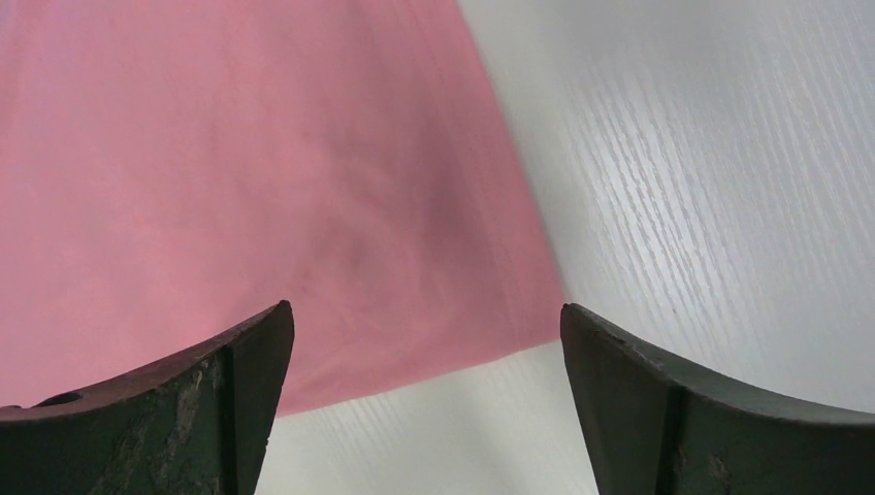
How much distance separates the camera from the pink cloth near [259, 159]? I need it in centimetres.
About 19.9 cm

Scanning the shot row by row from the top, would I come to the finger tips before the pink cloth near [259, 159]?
No

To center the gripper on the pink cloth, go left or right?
Left

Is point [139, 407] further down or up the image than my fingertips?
Down

